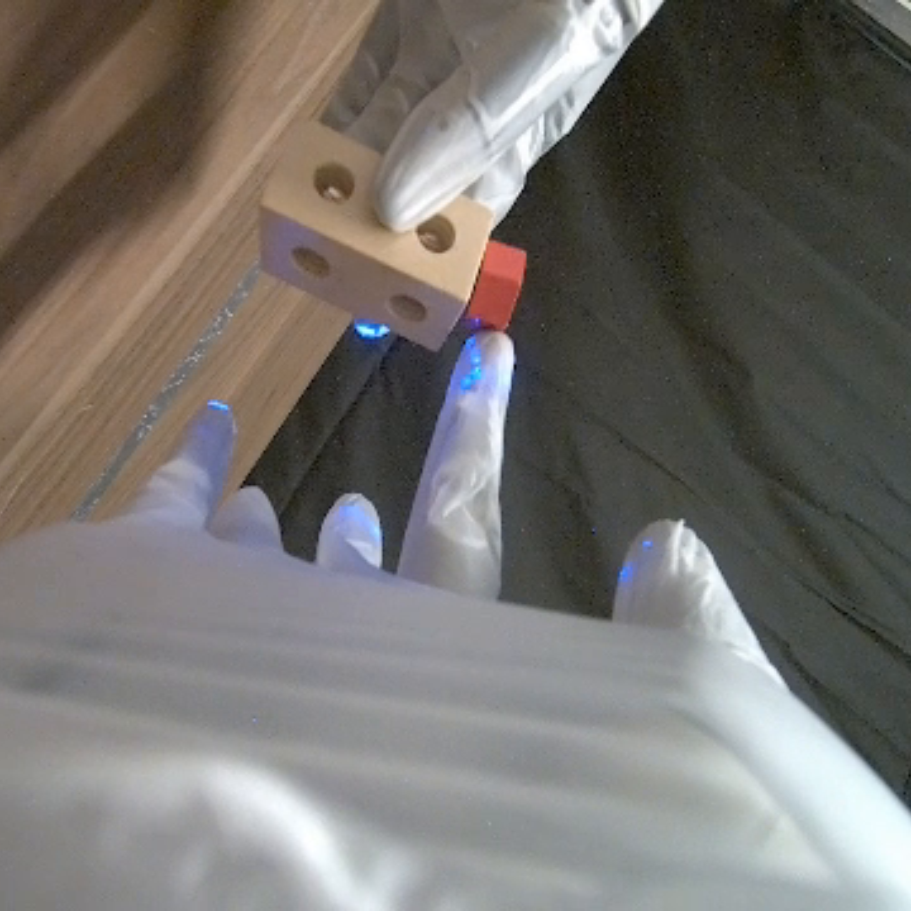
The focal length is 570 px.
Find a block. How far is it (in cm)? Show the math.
Position in the image: (426, 282)
Opposite edges: (267, 185), (472, 289)
Size in pixels = sqrt((472 - 267)**2 + (289 - 185)**2) = 230 px
Physical size ~ 5.7 cm
Distance = focal length * physical size / size in pixels = 570 * 5.7 / 230 = 14.1 cm
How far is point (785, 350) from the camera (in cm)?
71.5
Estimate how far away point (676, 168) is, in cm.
74.9
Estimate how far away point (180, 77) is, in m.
0.229
